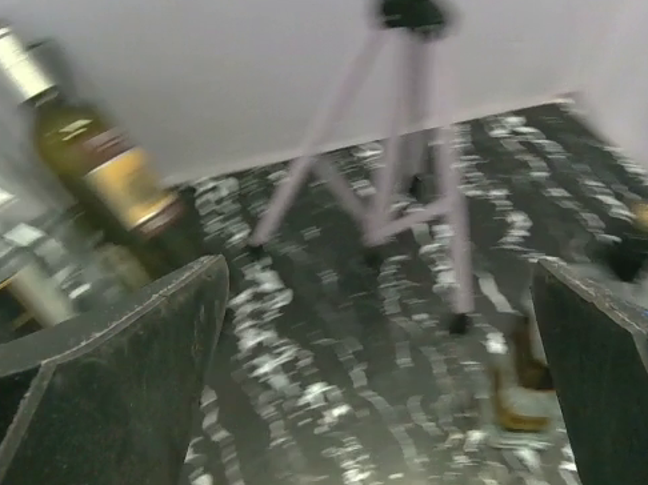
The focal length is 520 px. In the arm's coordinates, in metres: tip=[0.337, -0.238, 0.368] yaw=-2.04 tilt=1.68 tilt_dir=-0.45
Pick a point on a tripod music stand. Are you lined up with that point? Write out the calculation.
Tripod music stand: pixel (410, 7)
Where the gripper would land if lowered straight down: below the picture
Gap right in the picture ≈ 0.026 m
Gap up in the picture ≈ 0.288 m
Picture right, in the arm's axes = (cos(yaw), sin(yaw)) = (cos(-2.04), sin(-2.04)) = (-0.452, -0.892)
Picture up, in the arm's axes = (-sin(yaw), cos(yaw)) = (0.892, -0.452)
Move = gap right · picture right + gap up · picture up = 0.026 · (-0.452, -0.892) + 0.288 · (0.892, -0.452) = (0.245, -0.153) m
Goal = tip + move = (0.337, -0.238) + (0.245, -0.153) = (0.582, -0.391) m
Distance to move = √(0.245² + (-0.153)²) = 0.289 m
Lined up (within 0.02 m)? 0.289 ≥ 0.02, so no
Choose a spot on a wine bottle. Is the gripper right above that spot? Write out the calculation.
Wine bottle: pixel (86, 151)
Where the gripper would land if lowered straight down: below the picture
Gap right in the picture ≈ -0.229 m
Gap up in the picture ≈ 0.259 m
Picture right, in the arm's axes = (cos(yaw), sin(yaw)) = (cos(-2.04), sin(-2.04)) = (-0.452, -0.892)
Picture up, in the arm's axes = (-sin(yaw), cos(yaw)) = (0.892, -0.452)
Move = gap right · picture right + gap up · picture up = -0.229 · (-0.452, -0.892) + 0.259 · (0.892, -0.452) = (0.335, 0.087) m
Goal = tip + move = (0.337, -0.238) + (0.335, 0.087) = (0.672, -0.151) m
Distance to move = √(0.335² + 0.087²) = 0.346 m
Lined up (within 0.02 m)? 0.346 ≥ 0.02, so no
